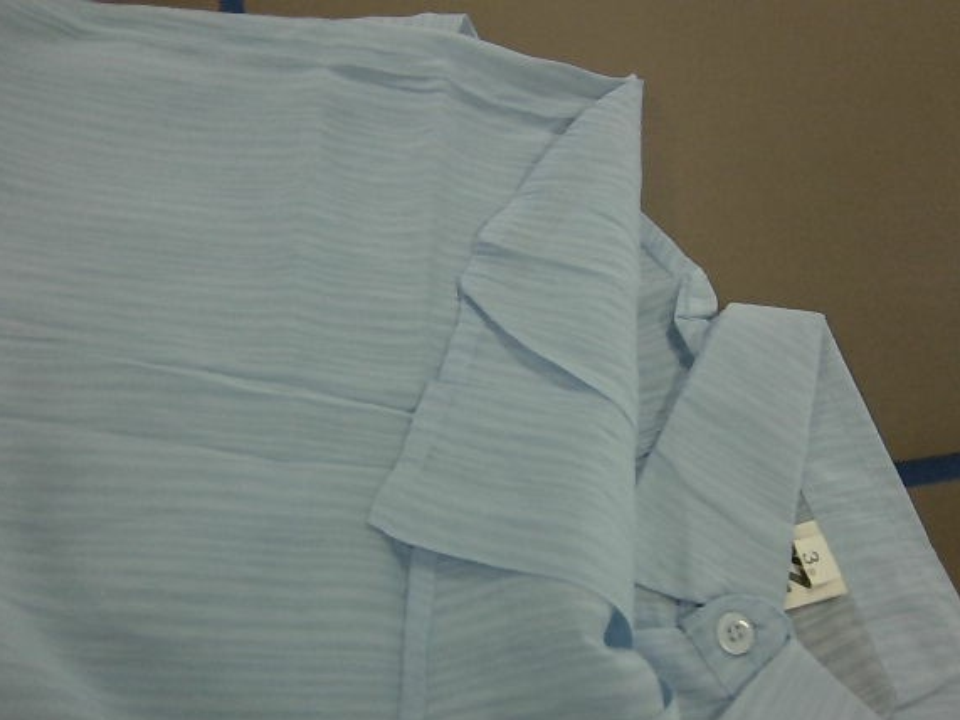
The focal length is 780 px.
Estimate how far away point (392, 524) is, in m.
0.21
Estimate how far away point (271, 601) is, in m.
0.20
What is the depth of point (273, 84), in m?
0.29
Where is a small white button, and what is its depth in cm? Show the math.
Pixel: (733, 626)
Endpoints: (735, 613), (735, 655)
Apparent span = 655 - 613 = 42 px
Real span: about 1.2 cm
Distance from the camera = focal length * real span / apparent span = 780 * 1.2 / 42 = 22.3 cm
